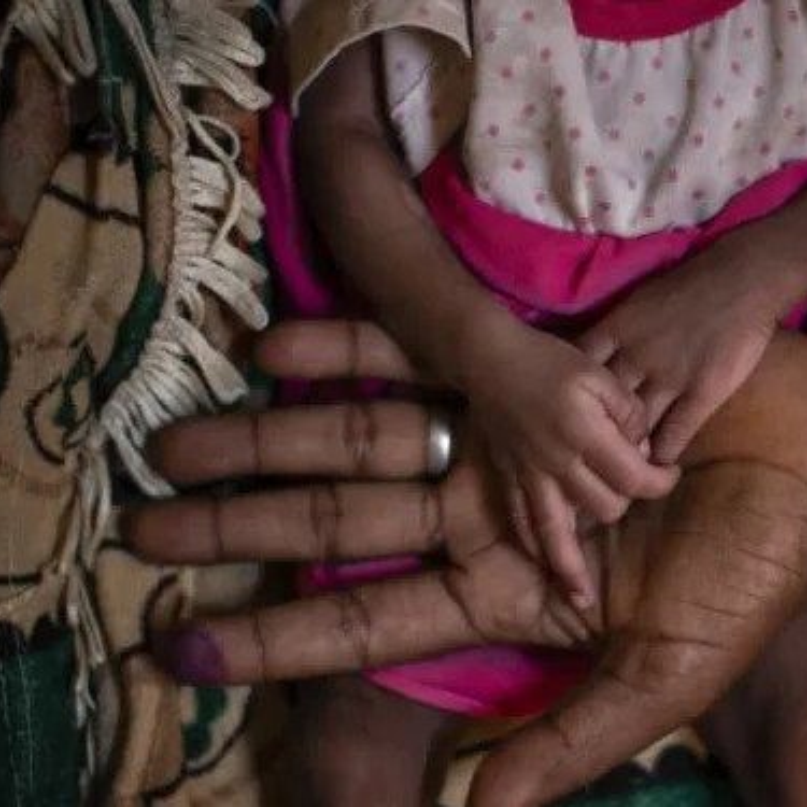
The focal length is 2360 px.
lens-to-pink garment distance = 57.9 cm.
the spot at pixel (472,575) depth value = 56.2 cm.
depth at the spot at pixel (188,543) = 57.1 cm.
